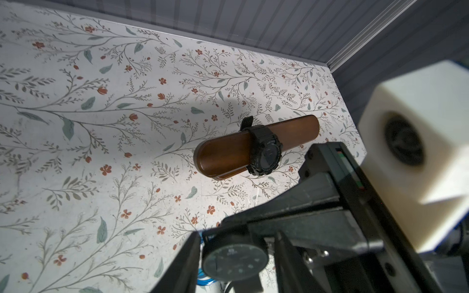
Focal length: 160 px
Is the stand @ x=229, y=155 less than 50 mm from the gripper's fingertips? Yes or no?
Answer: no
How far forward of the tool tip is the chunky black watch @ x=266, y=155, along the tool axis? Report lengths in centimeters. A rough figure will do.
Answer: about 13 cm
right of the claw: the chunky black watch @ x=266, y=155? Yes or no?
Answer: yes
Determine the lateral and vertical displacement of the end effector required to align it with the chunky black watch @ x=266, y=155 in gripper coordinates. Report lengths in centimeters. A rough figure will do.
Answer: 4 cm to the right and 2 cm down
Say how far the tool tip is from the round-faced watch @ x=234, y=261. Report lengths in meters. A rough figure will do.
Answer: about 0.01 m
